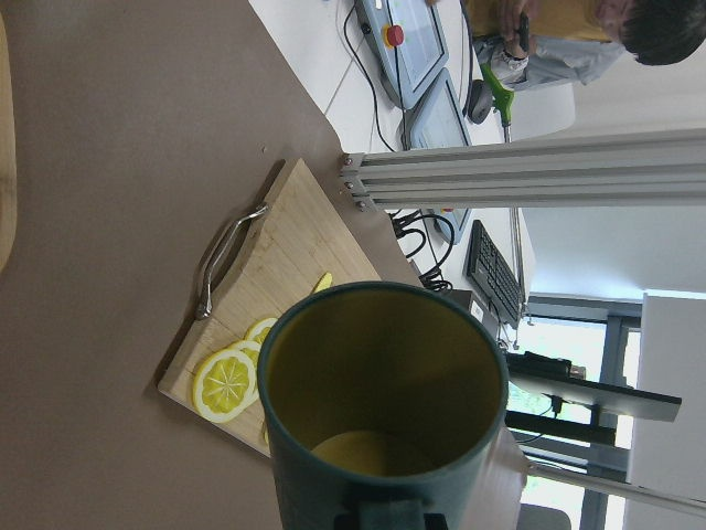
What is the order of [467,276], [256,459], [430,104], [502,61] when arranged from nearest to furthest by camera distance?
1. [256,459]
2. [430,104]
3. [467,276]
4. [502,61]

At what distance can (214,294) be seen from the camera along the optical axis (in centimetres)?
41.2

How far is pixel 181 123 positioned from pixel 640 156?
1.180ft

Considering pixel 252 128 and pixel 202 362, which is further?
pixel 252 128

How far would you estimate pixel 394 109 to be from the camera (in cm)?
87.8

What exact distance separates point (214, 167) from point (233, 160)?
22 millimetres

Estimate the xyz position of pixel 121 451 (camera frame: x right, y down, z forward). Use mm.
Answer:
(-161, 127, 356)

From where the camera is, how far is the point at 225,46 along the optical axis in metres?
0.418

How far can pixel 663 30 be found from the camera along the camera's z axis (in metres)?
1.178

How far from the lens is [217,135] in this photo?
415mm

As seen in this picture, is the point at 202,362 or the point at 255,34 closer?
the point at 202,362

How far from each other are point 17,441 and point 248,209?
24.0 cm

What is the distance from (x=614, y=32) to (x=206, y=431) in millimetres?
1392

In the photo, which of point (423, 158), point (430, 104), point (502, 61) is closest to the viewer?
point (423, 158)

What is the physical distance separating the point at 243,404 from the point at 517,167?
0.314 m

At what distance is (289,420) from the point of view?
0.195 metres

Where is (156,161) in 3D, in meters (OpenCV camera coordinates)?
(-0.141, -0.076, 0.367)

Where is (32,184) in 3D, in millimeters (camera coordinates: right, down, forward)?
(-186, -48, 297)

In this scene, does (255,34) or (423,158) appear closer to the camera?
(255,34)

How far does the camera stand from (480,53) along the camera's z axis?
151.4 cm

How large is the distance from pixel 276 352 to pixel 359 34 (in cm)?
70.9

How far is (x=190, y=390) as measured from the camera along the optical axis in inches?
15.06

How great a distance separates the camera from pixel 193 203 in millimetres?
398
